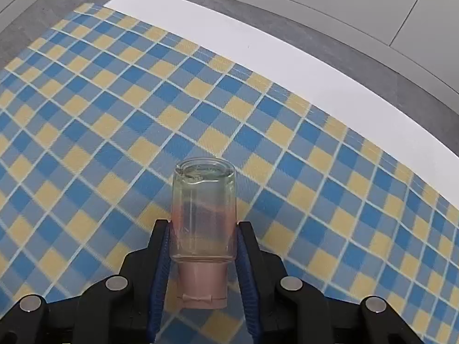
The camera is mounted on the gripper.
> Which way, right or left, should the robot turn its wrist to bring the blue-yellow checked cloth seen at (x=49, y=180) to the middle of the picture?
Left.
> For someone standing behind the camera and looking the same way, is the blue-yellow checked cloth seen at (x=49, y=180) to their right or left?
Left.
